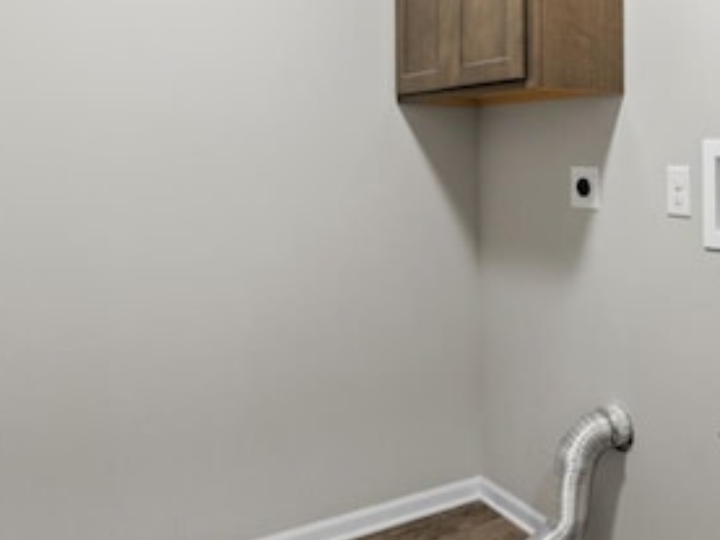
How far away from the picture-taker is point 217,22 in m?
2.25

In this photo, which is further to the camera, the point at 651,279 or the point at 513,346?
the point at 513,346

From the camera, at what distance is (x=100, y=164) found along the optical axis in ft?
7.20

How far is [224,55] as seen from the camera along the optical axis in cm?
227

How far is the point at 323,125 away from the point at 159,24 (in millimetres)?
532

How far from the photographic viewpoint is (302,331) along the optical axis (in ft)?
8.11

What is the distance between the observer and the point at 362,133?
2462 millimetres

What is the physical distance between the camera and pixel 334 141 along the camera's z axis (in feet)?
7.96

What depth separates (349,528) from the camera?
8.53 feet

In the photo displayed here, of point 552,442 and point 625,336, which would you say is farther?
point 552,442

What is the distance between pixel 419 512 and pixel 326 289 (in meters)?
0.83

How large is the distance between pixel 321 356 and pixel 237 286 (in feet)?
1.13

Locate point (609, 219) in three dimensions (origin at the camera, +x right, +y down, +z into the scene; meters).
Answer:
(0.68, -0.13, 2.00)

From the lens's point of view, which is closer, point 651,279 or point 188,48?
point 651,279

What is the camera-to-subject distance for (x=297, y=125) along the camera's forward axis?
2.38 metres

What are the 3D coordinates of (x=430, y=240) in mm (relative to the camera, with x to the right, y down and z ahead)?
(246, -105, 2602)

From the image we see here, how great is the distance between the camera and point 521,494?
2547mm

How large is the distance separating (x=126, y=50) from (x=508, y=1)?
104 centimetres

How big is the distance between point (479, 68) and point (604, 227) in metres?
0.56

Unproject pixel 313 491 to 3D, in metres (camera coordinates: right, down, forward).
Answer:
(-0.11, 0.67, 2.56)

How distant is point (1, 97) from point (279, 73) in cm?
69
